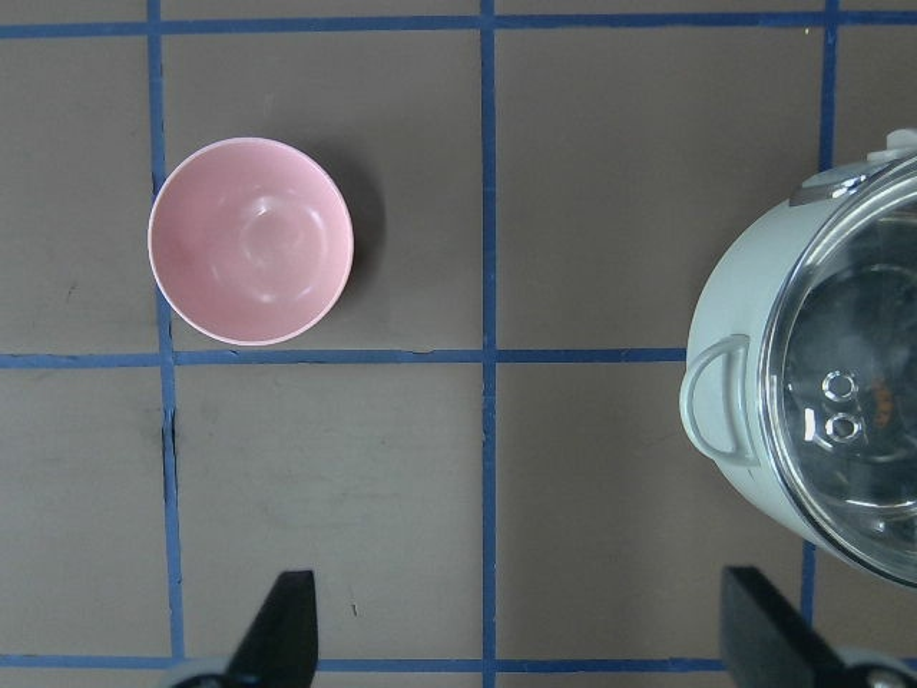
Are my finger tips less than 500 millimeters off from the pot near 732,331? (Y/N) Y
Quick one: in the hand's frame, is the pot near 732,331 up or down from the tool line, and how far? up by 42 millimeters
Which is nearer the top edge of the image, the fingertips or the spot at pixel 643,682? the fingertips
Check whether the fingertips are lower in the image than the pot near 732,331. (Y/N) Y
